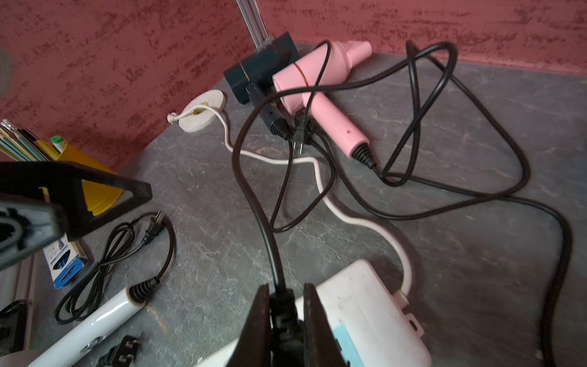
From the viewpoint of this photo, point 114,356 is 0.226 m away.
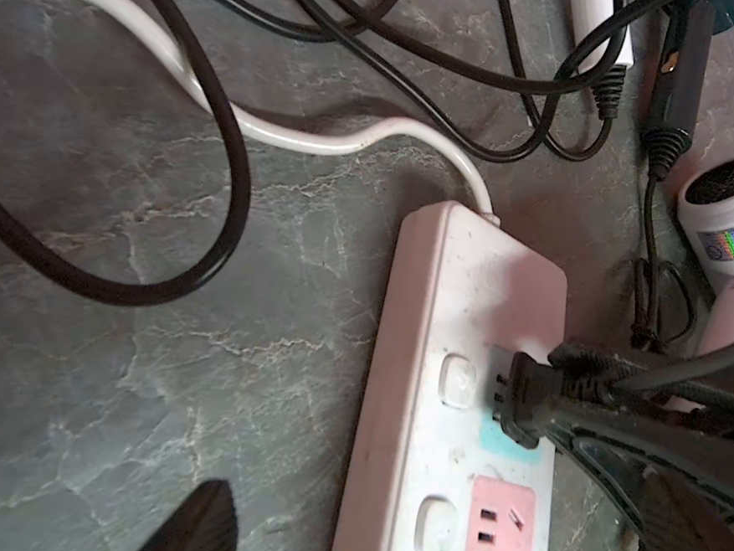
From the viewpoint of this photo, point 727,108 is 0.485 m away.
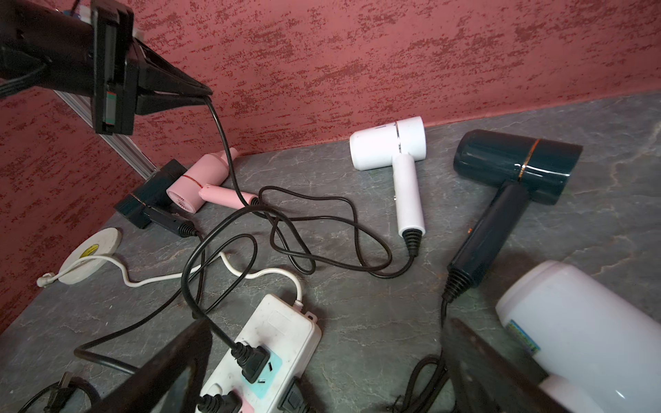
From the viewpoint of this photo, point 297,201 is 0.428 m away.
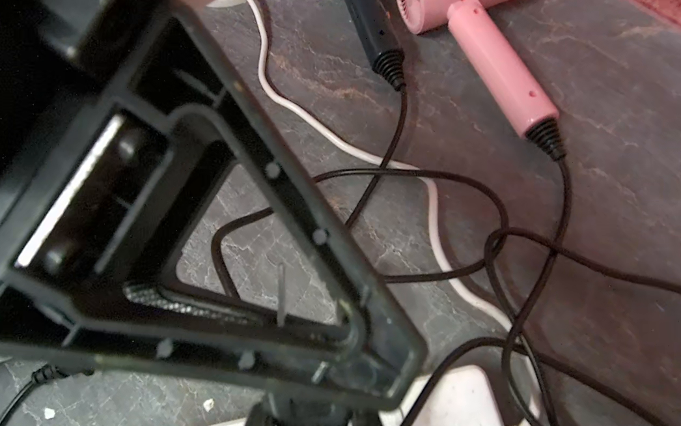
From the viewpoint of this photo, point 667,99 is 0.374 m away.
